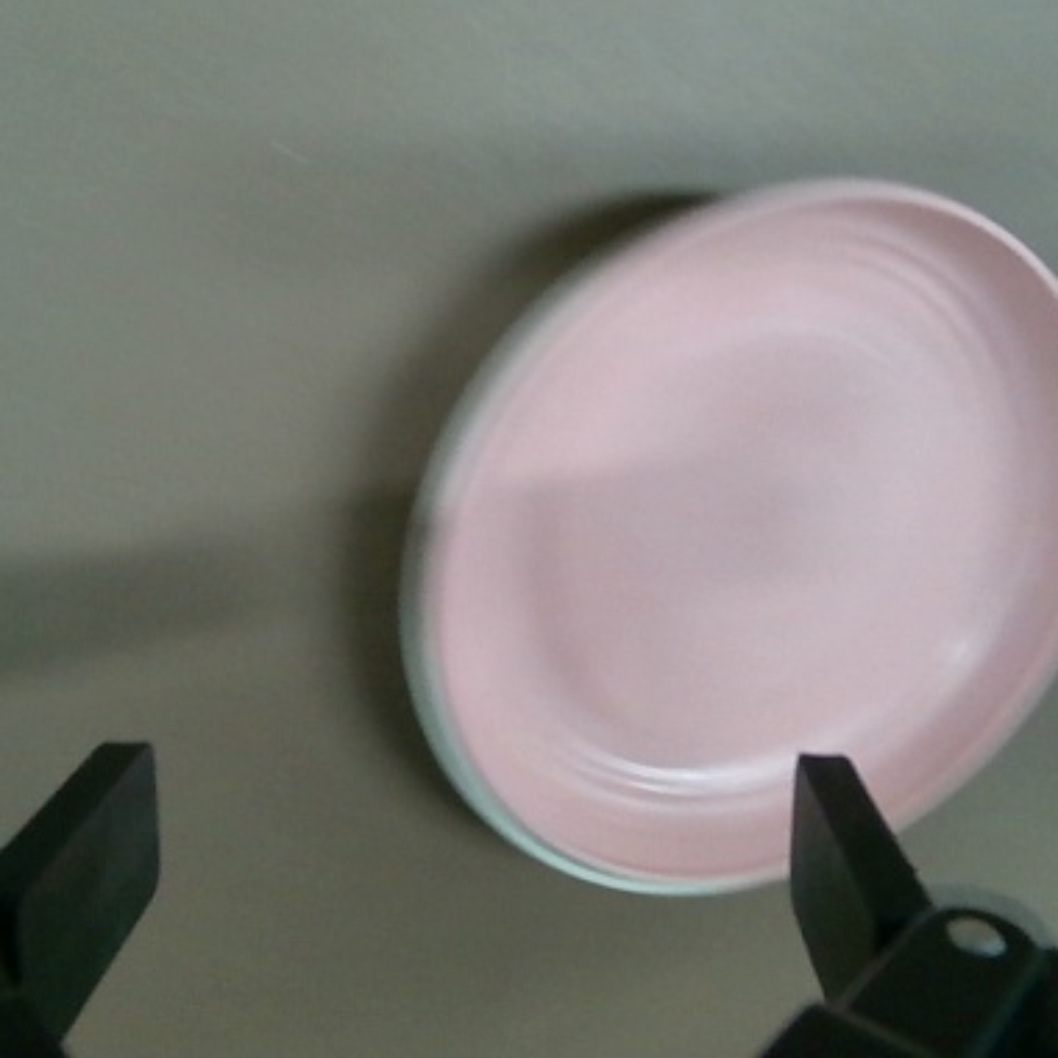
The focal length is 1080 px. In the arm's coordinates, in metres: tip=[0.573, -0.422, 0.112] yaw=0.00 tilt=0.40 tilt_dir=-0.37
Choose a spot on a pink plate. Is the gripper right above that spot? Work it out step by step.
Pink plate: pixel (772, 499)
Going straight down, the gripper lands at: (335, 560)
Offset right in the image ≈ 0.115 m
Offset up in the image ≈ 0.005 m
Image right, in the arm's axes = (cos(yaw), sin(yaw)) = (cos(0.00), sin(0.00)) = (1.000, 0.000)
Image up, in the arm's axes = (-sin(yaw), cos(yaw)) = (0.000, 1.000)
Move = offset right · image right + offset up · image up = 0.115 · (1.000, 0.000) + 0.005 · (0.000, 1.000) = (0.115, 0.005) m
New position = tip + move = (0.573, -0.422) + (0.115, 0.005) = (0.688, -0.417) m
Length of the move = √(0.115² + 0.005²) = 0.115 m
Lined up (within 0.02 m)? 0.115 ≥ 0.02, so no
